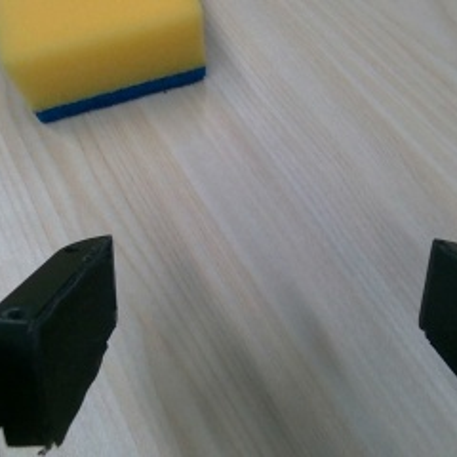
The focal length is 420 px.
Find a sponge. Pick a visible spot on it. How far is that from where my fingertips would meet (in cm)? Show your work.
Where the fingertips would meet: pixel (260, 252), depth: about 11.2 cm
Sponge: pixel (98, 48), depth: about 13.8 cm
Forward = object depth - fingertip depth = 13.8 - 11.2 = 2.6 cm
Right of the fingertips: about -5.2 cm
Down from the fingertips: about -6.7 cm
Distance = sqrt(forward^2 + right^2 + down^2) = sqrt(2.6^2 + (-5.2)^2 + (-6.7)^2) = 8.9 cm
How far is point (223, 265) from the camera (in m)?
0.145
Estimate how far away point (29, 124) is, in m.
0.163
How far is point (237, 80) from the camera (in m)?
0.171
